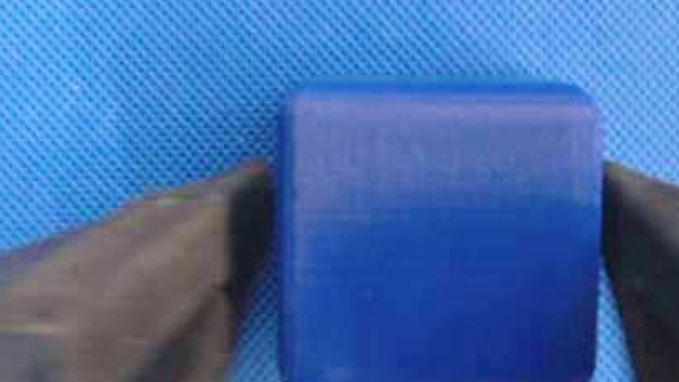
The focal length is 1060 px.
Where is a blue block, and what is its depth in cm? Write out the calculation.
Position in the image: (439, 203)
Edge pixels: (281, 239), (598, 239)
Apparent span = 598 - 281 = 317 px
Real span ~ 4.0 cm
Depth = focal length * real span / apparent span = 1060 * 4.0 / 317 = 13.4 cm
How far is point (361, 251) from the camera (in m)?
0.132
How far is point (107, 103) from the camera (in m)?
0.166
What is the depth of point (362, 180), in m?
0.131
